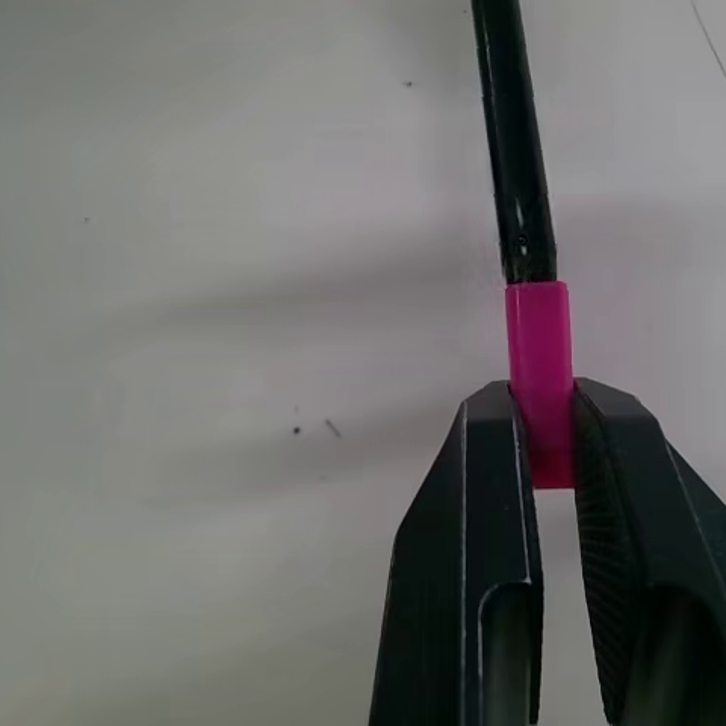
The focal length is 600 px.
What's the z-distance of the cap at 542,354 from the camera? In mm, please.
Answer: The depth is 91 millimeters.
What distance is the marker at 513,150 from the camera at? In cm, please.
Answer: The depth is 9.4 centimeters.
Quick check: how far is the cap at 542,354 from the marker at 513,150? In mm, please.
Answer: I'd say 33 millimeters.
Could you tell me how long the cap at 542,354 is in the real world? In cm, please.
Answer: It's 3.1 centimeters long.
